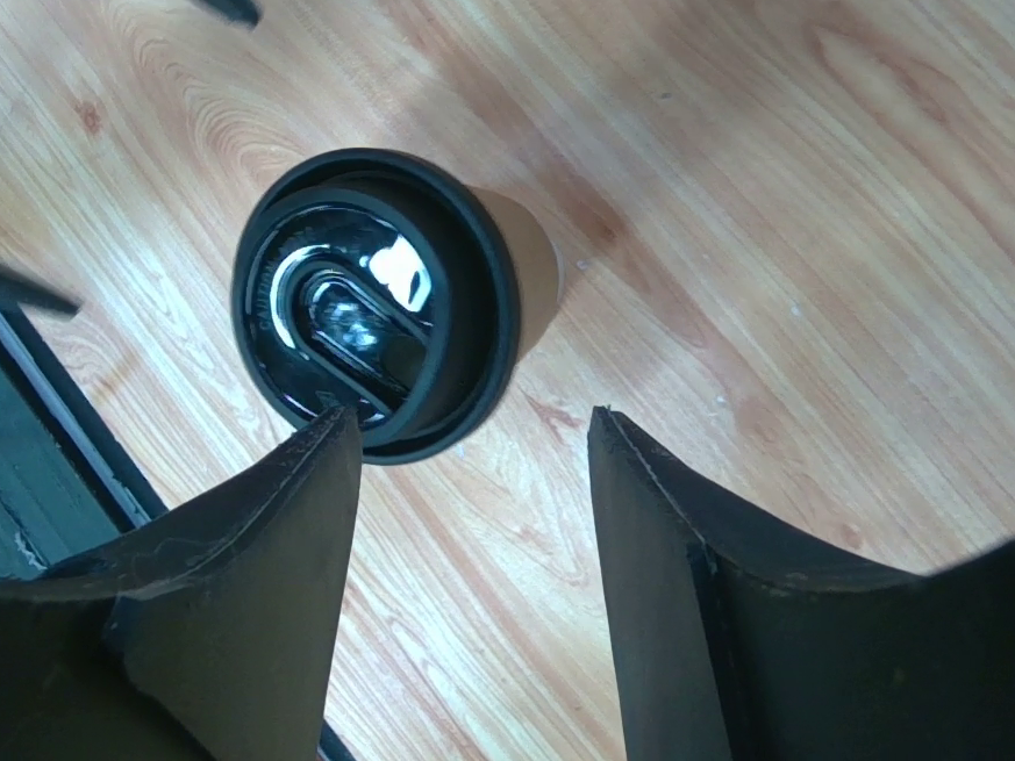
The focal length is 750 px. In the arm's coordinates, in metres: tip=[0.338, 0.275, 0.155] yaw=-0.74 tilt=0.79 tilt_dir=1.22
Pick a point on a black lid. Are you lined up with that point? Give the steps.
Black lid: at (376, 288)
Spot straight below the gripper: (609, 327)
Error right in the picture ≈ -0.040 m
Error up in the picture ≈ 0.023 m
Picture right, in the arm's axes = (cos(yaw), sin(yaw)) = (cos(-0.74), sin(-0.74)) = (0.738, -0.674)
Picture up, in the arm's axes = (-sin(yaw), cos(yaw)) = (0.674, 0.738)
Move = error right × picture right + error up × picture up = -0.040 × (0.738, -0.674) + 0.023 × (0.674, 0.738) = (-0.014, 0.044) m
New position = tip + move = (0.338, 0.275) + (-0.014, 0.044) = (0.324, 0.319) m
Length of the move = √((-0.014)² + 0.044²) = 0.046 m
Lined up (within 0.02 m)? 0.046 ≥ 0.02, so no
